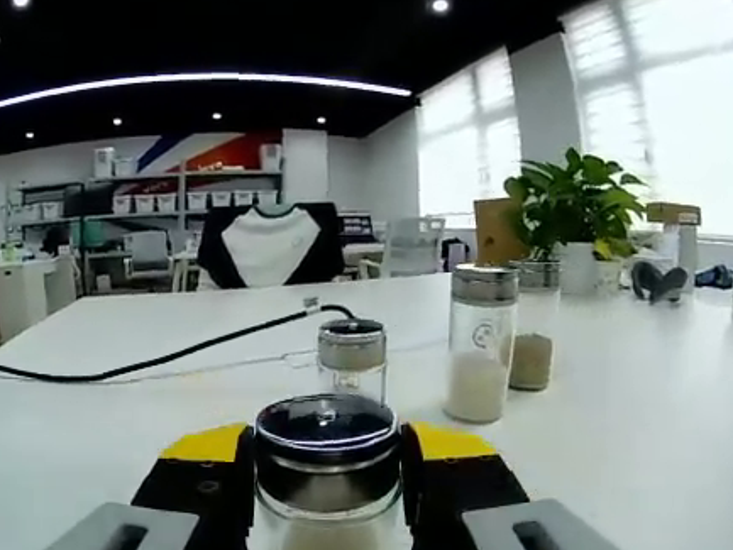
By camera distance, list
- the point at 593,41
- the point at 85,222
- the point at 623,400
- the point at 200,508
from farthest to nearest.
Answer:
the point at 85,222
the point at 593,41
the point at 623,400
the point at 200,508

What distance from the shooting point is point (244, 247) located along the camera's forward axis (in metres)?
1.085

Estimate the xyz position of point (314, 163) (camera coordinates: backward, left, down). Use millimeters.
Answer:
(-5040, 757, -1653)

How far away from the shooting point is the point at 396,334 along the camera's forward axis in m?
0.522

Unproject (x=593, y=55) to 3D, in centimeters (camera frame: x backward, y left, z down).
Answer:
(-186.2, -174.0, -159.6)

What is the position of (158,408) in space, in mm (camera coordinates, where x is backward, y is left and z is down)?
(-259, 181, 120)

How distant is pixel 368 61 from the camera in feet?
11.678

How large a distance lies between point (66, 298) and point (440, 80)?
4736 mm

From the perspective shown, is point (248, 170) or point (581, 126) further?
point (248, 170)

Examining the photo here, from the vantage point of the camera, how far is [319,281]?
107.7cm

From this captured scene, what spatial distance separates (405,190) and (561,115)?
252.5cm

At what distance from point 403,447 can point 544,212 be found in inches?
32.37

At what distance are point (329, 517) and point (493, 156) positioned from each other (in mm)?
3450

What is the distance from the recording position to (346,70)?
12.323ft

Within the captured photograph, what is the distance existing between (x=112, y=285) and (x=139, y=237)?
3.275ft

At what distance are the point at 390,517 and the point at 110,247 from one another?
5.262m

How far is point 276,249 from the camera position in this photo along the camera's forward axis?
1.096 m

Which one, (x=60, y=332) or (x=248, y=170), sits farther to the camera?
(x=248, y=170)

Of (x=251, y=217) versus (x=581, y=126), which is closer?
(x=251, y=217)

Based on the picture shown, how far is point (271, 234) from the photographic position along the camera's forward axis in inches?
43.68

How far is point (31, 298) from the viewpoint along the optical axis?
77.52 inches

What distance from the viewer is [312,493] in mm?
85

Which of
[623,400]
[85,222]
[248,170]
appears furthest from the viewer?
[248,170]
